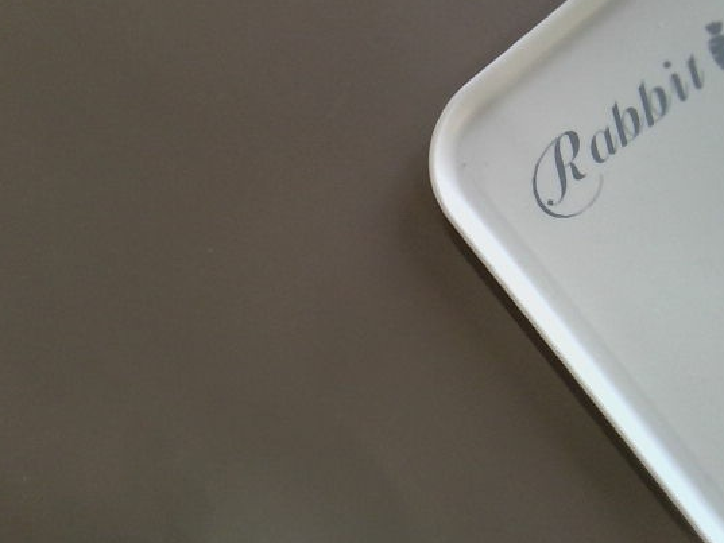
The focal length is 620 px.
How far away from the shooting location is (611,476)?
24.0 centimetres

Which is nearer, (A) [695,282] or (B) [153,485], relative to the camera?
(A) [695,282]

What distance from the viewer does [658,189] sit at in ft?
0.745

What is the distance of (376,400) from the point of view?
25.3cm

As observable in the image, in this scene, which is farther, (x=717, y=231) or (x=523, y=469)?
(x=523, y=469)

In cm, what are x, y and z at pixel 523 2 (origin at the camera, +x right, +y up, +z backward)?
(6.0, 10.1, -23.2)

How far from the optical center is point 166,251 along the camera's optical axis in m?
0.263

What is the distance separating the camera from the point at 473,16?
0.235 m

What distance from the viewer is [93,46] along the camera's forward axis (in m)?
0.261

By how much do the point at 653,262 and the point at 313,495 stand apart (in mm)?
163

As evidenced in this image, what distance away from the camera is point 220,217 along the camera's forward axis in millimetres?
258

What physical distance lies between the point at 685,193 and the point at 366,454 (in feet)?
0.517

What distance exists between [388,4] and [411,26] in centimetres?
1.2

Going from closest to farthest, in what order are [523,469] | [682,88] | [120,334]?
[682,88] < [523,469] < [120,334]

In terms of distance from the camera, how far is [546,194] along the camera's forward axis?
23.4cm

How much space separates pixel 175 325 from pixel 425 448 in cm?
11.6

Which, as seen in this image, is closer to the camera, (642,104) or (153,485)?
(642,104)

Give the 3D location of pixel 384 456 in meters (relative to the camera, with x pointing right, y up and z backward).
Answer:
(0.009, -0.075, -0.254)

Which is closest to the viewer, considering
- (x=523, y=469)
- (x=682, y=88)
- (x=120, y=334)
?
(x=682, y=88)

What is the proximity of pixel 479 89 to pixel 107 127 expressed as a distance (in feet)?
0.510

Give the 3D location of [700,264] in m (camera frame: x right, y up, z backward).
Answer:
(0.123, 0.002, -0.227)

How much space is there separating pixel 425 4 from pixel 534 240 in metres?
0.099

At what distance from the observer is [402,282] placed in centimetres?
24.8
